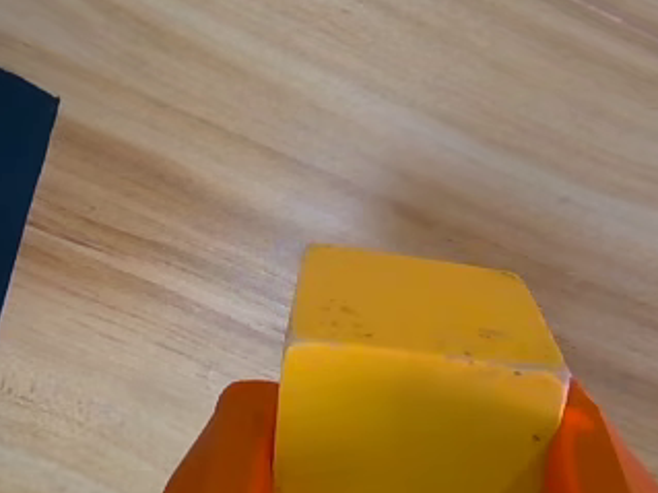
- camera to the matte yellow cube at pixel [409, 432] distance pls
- 0.119 metres
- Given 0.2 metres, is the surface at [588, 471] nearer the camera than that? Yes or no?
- yes
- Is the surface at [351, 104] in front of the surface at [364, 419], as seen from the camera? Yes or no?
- no
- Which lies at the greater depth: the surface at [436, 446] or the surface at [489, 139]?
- the surface at [489, 139]
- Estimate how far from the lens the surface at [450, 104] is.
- 0.202 metres
